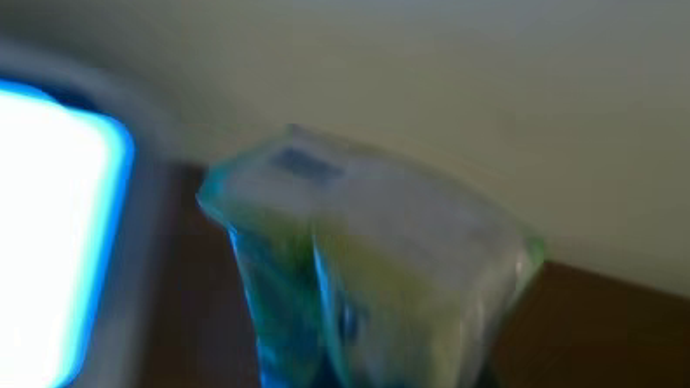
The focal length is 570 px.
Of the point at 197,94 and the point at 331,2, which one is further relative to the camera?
the point at 197,94

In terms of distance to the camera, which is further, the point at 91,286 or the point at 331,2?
the point at 331,2

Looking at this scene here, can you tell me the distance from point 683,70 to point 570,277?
14.6cm

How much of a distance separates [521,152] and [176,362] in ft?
0.607

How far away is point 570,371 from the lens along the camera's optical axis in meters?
0.304

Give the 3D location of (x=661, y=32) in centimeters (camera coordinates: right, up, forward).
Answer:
(12.8, 6.5, 21.3)

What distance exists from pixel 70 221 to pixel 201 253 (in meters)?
0.090

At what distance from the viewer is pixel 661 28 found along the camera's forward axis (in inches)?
8.30

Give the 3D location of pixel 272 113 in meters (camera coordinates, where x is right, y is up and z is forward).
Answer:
(-0.032, 0.037, 0.258)

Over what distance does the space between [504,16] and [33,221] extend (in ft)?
0.563

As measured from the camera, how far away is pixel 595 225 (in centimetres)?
33.1

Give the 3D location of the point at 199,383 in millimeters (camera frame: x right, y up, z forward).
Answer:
(-55, -73, 229)

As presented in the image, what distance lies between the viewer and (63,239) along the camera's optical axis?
16.0cm

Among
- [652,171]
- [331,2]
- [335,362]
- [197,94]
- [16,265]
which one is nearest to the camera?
[335,362]

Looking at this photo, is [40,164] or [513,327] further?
[513,327]

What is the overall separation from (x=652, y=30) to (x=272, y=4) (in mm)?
151

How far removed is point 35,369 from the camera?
0.153 m

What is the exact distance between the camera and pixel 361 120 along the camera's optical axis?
26.2 centimetres

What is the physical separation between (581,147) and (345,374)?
0.772 feet

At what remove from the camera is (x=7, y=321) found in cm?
15.2

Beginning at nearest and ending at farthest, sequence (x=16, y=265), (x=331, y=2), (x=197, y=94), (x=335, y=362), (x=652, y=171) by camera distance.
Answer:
(x=335, y=362)
(x=16, y=265)
(x=331, y=2)
(x=197, y=94)
(x=652, y=171)

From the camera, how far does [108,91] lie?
0.552 ft

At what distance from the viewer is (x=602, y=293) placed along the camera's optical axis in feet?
1.107
